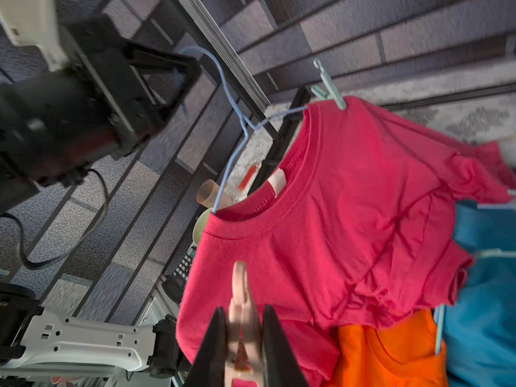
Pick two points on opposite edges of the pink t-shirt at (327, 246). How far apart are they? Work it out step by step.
Physical span ≈ 24.6 cm
Opposite edges: (218, 211), (458, 289)
Span in pixels = √((458 − 218)² + (289 − 211)²) = 252 px
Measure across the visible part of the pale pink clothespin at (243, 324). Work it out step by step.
Physical span ≈ 1.2 cm
Opposite edges: (227, 324), (260, 324)
Span in pixels = 260 − 227 = 33 px
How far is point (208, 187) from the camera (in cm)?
68.1
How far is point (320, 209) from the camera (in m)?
0.263
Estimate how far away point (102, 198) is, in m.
0.613
